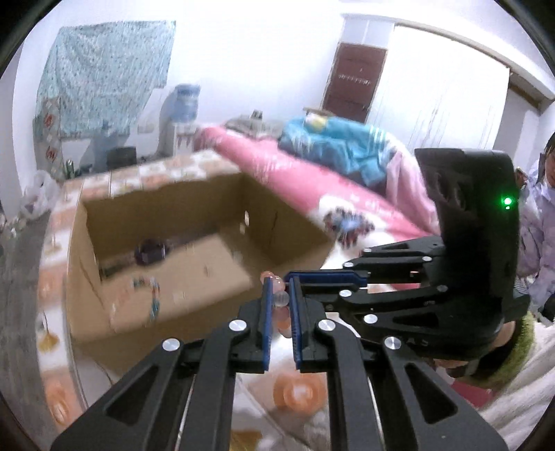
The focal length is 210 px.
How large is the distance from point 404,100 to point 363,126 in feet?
6.515

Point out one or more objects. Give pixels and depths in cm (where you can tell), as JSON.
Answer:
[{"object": "pink blanket", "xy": [277, 156], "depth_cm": 74.2}, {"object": "person", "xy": [545, 222]}, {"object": "patterned cloth", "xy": [295, 392], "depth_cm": 19.7}, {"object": "open cardboard box", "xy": [194, 263], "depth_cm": 31.5}, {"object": "grey floor", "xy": [17, 277]}]

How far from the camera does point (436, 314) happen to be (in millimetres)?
96

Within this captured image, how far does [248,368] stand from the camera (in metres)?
0.068

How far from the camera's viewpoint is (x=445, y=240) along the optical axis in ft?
0.439

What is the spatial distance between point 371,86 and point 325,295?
3.054 metres

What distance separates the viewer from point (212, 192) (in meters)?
0.348

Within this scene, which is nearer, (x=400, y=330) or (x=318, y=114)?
(x=400, y=330)

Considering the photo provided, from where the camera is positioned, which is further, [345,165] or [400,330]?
[345,165]

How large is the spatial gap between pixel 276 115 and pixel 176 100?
1.295 m

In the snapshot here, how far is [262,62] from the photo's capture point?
178.7 cm

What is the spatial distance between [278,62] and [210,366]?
273.8 cm

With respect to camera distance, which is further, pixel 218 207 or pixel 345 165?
pixel 345 165

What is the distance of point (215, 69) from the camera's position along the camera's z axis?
1.573 metres

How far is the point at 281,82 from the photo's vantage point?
2090 millimetres

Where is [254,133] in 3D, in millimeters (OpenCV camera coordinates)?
(-105, -445, 869)

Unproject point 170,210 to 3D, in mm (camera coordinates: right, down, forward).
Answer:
(-172, -39, 310)

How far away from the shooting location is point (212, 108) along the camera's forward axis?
1838 mm
